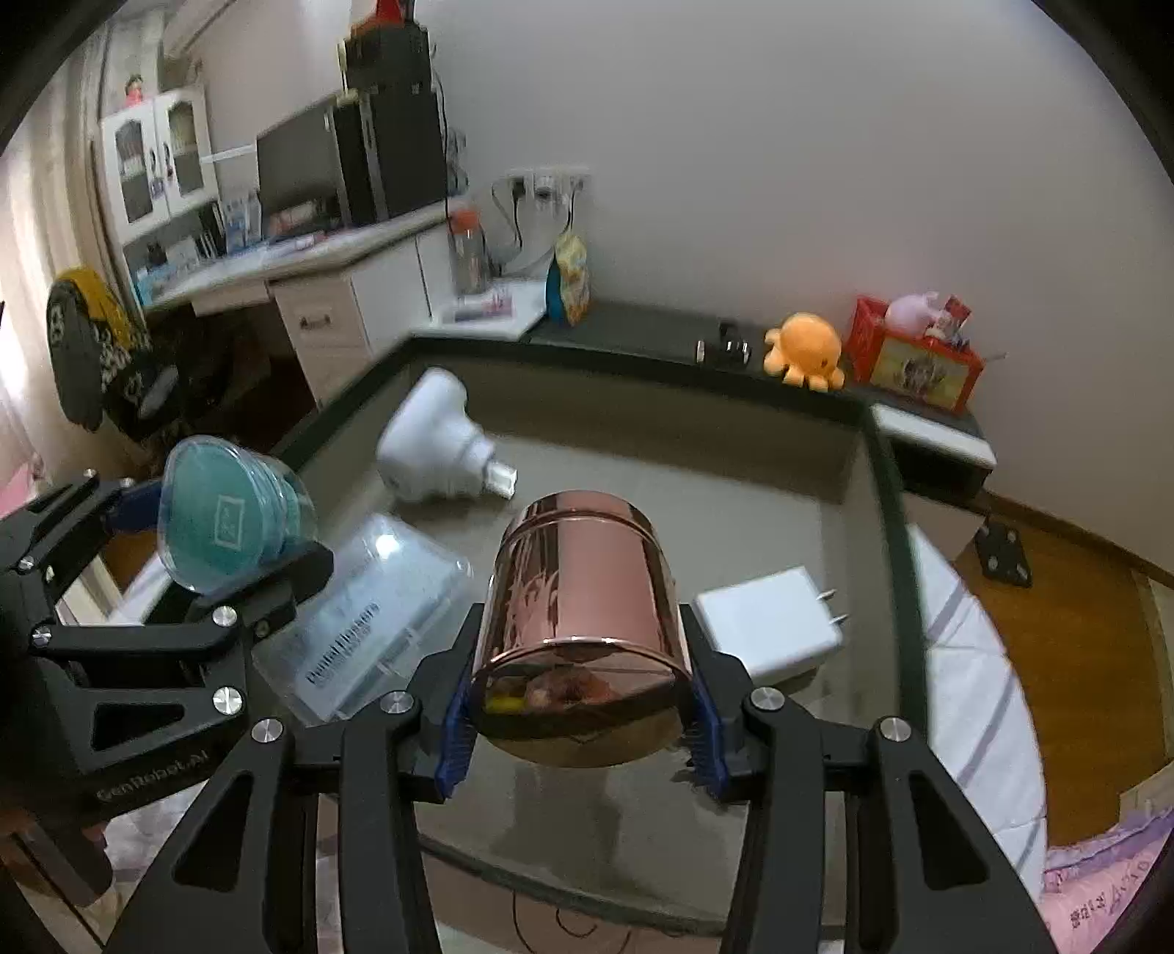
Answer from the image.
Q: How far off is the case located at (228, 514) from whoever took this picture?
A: About 11.0 centimetres.
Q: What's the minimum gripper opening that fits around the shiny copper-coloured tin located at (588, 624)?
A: My estimate is 4.1 centimetres.
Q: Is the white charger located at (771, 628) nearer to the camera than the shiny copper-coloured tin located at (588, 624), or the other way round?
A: The shiny copper-coloured tin is closest.
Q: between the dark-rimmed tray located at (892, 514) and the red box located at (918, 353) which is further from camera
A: The red box.
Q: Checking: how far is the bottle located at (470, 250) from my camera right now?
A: Somewhere near 108.5 centimetres.
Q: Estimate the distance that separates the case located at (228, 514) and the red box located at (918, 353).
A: approx 115.3 centimetres
